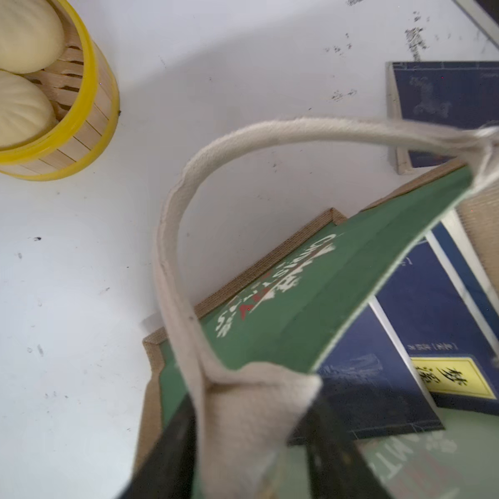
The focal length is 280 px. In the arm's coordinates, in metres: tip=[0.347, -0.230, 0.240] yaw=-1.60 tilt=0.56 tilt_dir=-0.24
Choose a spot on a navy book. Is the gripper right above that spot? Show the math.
Navy book: pixel (457, 94)
Where the gripper would land: (225, 309)
Gap right in the image ≈ 0.287 m
Gap up in the image ≈ 0.243 m
Image right, in the arm's axes = (cos(yaw), sin(yaw)) = (cos(-1.60), sin(-1.60)) = (-0.029, -1.000)
Image up, in the arm's axes = (-sin(yaw), cos(yaw)) = (1.000, -0.029)
Move = gap right · image right + gap up · image up = 0.287 · (-0.029, -1.000) + 0.243 · (1.000, -0.029) = (0.235, -0.294) m
New position = tip + move = (0.347, -0.230) + (0.235, -0.294) = (0.582, -0.524) m
Distance to move = √(0.235² + (-0.294)²) = 0.376 m
Lined up (within 0.02 m)? 0.376 ≥ 0.02, so no
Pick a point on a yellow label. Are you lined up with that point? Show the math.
Yellow label: pixel (451, 375)
Where the gripper would land: (225, 309)
Gap right in the image ≈ 0.152 m
Gap up in the image ≈ -0.028 m
Image right, in the arm's axes = (cos(yaw), sin(yaw)) = (cos(-1.60), sin(-1.60)) = (-0.029, -1.000)
Image up, in the arm's axes = (-sin(yaw), cos(yaw)) = (1.000, -0.029)
Move = gap right · image right + gap up · image up = 0.152 · (-0.029, -1.000) + (-0.028) · (1.000, -0.029) = (-0.032, -0.151) m
New position = tip + move = (0.347, -0.230) + (-0.032, -0.151) = (0.315, -0.381) m
Distance to move = √((-0.032)² + (-0.151)²) = 0.154 m
Lined up (within 0.02 m)? 0.154 ≥ 0.02, so no
